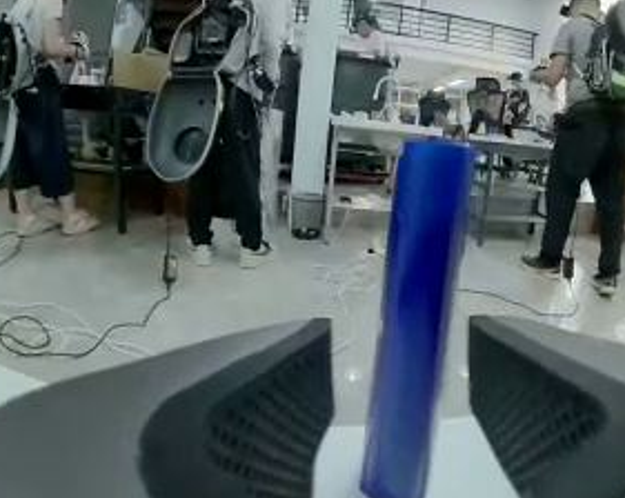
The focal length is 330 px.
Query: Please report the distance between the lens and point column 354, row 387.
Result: 1.044 meters
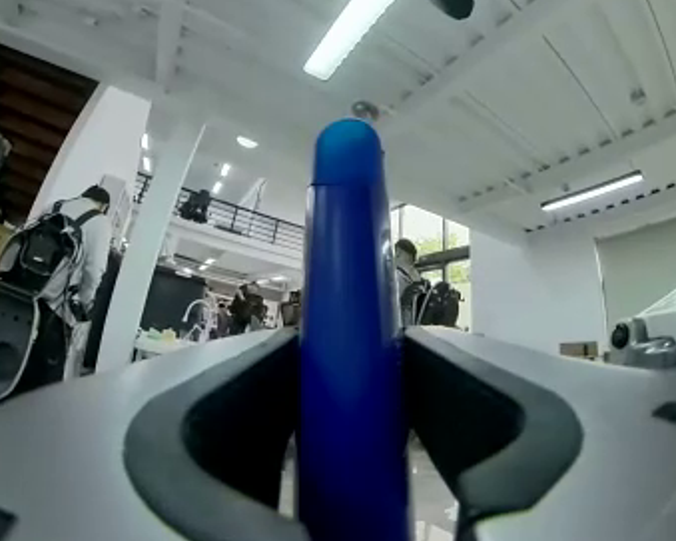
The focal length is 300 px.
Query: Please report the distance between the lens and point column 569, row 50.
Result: 1.332 meters
